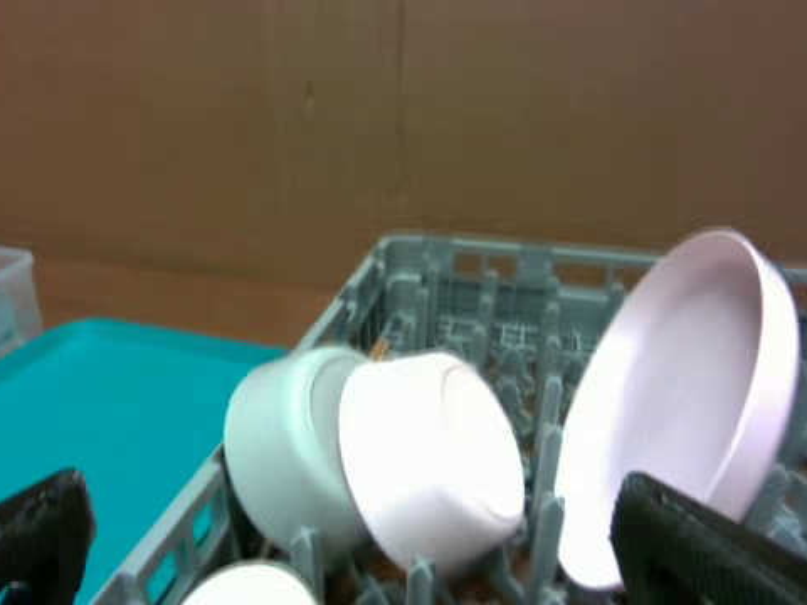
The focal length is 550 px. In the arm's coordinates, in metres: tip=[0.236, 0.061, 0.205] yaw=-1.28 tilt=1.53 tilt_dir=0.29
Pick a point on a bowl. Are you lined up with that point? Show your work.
Bowl: pixel (279, 446)
Going straight down, the gripper lands: below the picture
Gap right in the picture ~ -0.038 m
Gap up in the picture ~ 0.132 m
Picture right, in the arm's axes = (cos(yaw), sin(yaw)) = (cos(-1.28), sin(-1.28)) = (0.287, -0.958)
Picture up, in the arm's axes = (-sin(yaw), cos(yaw)) = (0.958, 0.287)
Move = gap right * picture right + gap up * picture up = -0.038 * (0.287, -0.958) + 0.132 * (0.958, 0.287) = (0.116, 0.074) m
Goal = tip + move = (0.236, 0.061) + (0.116, 0.074) = (0.352, 0.135) m
Length of the move = sqrt(0.116**2 + 0.074**2) = 0.138 m
Lined up (within 0.02 m)? 0.138 >= 0.02, so no
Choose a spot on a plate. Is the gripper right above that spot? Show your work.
Plate: pixel (675, 404)
Going straight down, the gripper lands: below the picture
Gap right in the picture ~ 0.174 m
Gap up in the picture ~ 0.172 m
Picture right, in the arm's axes = (cos(yaw), sin(yaw)) = (cos(-1.28), sin(-1.28)) = (0.287, -0.958)
Picture up, in the arm's axes = (-sin(yaw), cos(yaw)) = (0.958, 0.287)
Move = gap right * picture right + gap up * picture up = 0.174 * (0.287, -0.958) + 0.172 * (0.958, 0.287) = (0.215, -0.117) m
Goal = tip + move = (0.236, 0.061) + (0.215, -0.117) = (0.451, -0.056) m
Length of the move = sqrt(0.215**2 + (-0.117)**2) = 0.245 m
Lined up (within 0.02 m)? 0.245 >= 0.02, so no
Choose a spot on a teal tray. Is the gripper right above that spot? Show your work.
Teal tray: pixel (37, 439)
Going straight down, the gripper lands: below the picture
Gap right in the picture ~ -0.259 m
Gap up in the picture ~ 0.268 m
Picture right, in the arm's axes = (cos(yaw), sin(yaw)) = (cos(-1.28), sin(-1.28)) = (0.287, -0.958)
Picture up, in the arm's axes = (-sin(yaw), cos(yaw)) = (0.958, 0.287)
Move = gap right * picture right + gap up * picture up = -0.259 * (0.287, -0.958) + 0.268 * (0.958, 0.287) = (0.182, 0.325) m
Goal = tip + move = (0.236, 0.061) + (0.182, 0.325) = (0.418, 0.386) m
Length of the move = sqrt(0.182**2 + 0.325**2) = 0.372 m
Lined up (within 0.02 m)? 0.372 >= 0.02, so no
